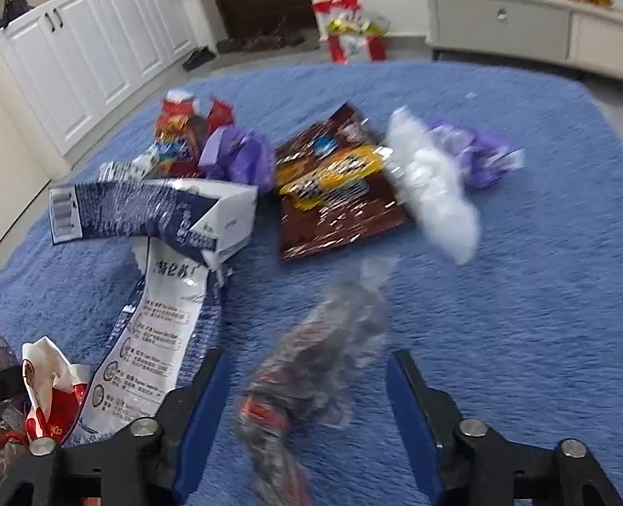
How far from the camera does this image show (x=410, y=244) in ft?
0.632

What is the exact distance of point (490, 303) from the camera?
159 millimetres

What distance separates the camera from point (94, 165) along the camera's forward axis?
0.376 meters

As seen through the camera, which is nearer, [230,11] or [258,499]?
[258,499]

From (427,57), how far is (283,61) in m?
0.827

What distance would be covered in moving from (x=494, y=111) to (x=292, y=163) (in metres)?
0.180

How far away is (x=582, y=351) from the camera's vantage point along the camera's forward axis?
0.423 feet

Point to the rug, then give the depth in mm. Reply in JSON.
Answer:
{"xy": [560, 307], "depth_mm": 146}

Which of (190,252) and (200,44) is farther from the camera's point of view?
(200,44)

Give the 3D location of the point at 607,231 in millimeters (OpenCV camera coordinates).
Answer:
(181, -15, 164)

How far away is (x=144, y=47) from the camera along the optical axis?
1.936m

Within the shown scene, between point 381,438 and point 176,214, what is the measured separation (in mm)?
146

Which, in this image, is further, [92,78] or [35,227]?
[92,78]

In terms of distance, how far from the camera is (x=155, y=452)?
0.065 metres

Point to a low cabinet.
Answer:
(578, 29)

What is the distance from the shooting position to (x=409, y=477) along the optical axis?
11.8cm

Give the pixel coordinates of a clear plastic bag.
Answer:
(438,191)

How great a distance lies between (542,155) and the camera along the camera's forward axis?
0.217m

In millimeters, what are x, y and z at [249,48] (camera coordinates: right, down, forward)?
(-411, -1396, 2135)

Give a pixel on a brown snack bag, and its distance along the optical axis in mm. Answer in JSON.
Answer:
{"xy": [334, 185], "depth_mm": 202}

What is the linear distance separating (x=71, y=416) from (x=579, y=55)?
1810 millimetres
